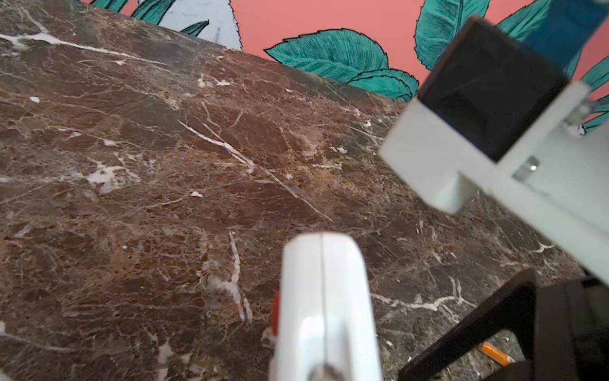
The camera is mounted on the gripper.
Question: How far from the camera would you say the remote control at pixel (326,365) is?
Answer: 0.066 m

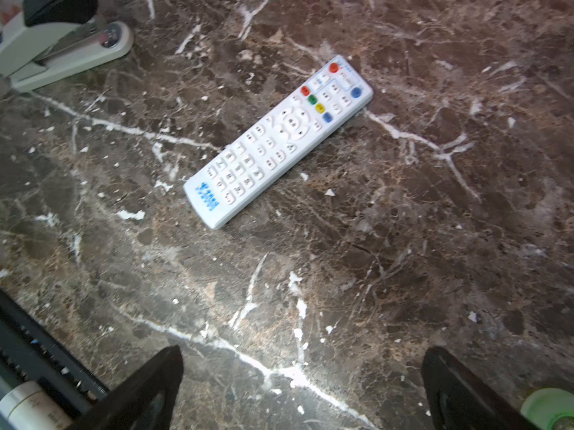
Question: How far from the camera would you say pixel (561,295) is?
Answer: 0.172 m

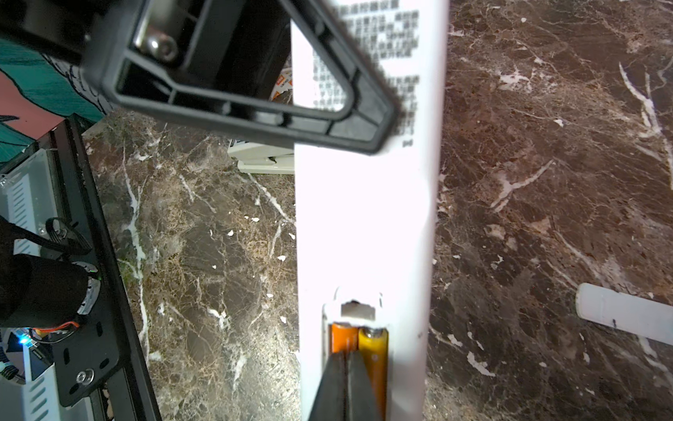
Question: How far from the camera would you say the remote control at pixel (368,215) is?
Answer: 0.085 m

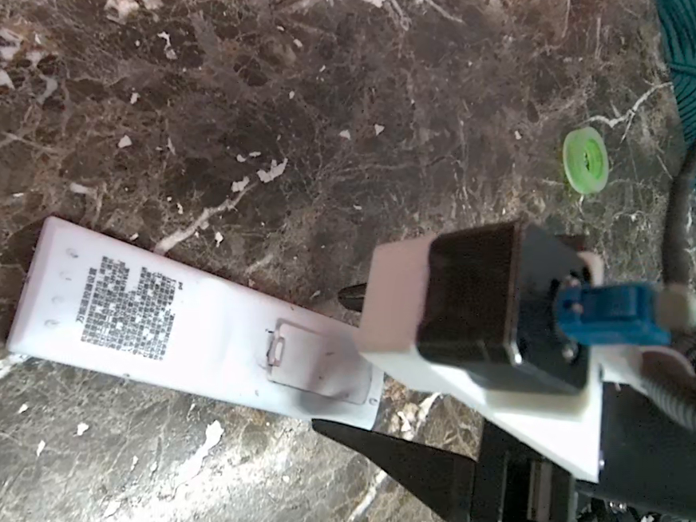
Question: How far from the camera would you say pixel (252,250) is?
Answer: 0.265 m

